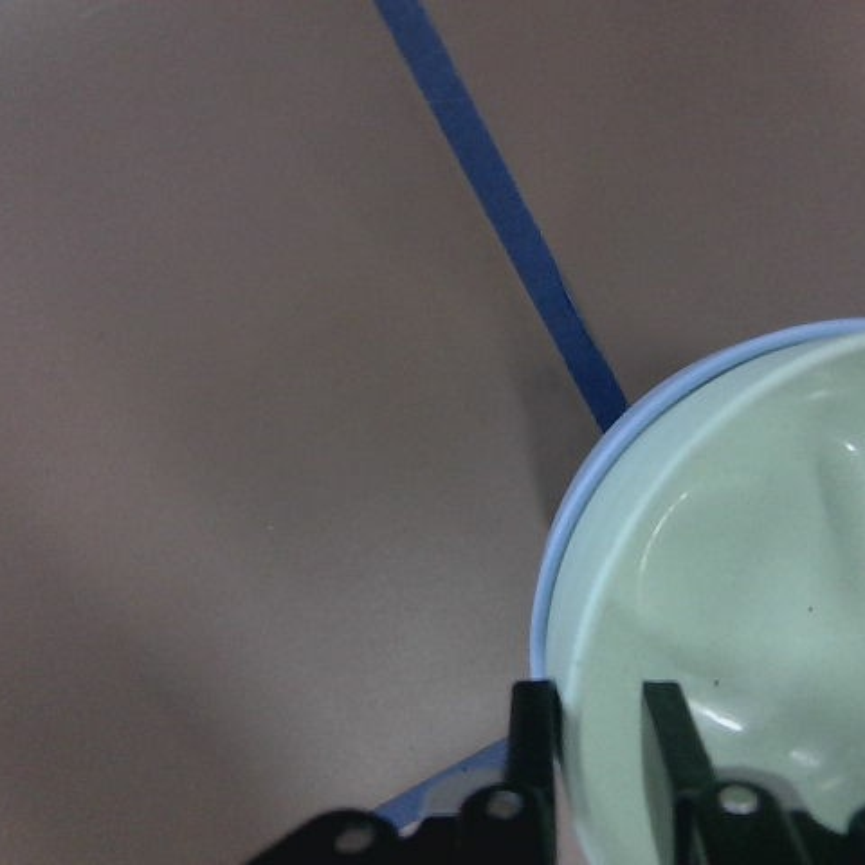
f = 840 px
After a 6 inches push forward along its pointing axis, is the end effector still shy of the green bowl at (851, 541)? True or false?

false

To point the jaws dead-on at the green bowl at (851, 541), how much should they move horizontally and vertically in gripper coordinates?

2.7 inches right, 0.9 inches up

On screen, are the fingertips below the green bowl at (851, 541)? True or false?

true

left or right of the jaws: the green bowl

right

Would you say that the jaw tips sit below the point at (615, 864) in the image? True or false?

false

